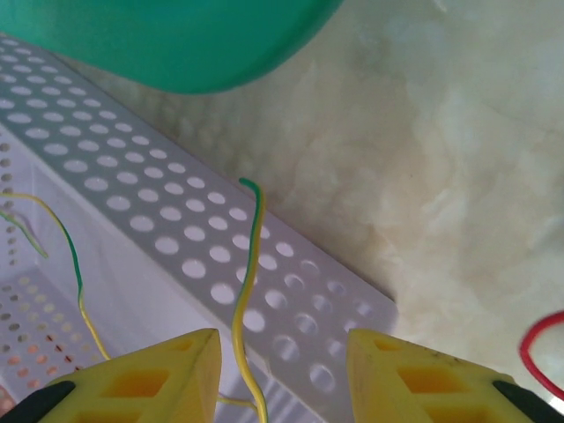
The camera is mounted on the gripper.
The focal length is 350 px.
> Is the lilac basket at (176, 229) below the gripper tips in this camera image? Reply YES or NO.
NO
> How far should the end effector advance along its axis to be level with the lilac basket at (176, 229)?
2.2 inches
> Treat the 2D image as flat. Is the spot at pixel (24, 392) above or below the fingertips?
below
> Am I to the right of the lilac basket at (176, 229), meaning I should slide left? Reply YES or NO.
YES
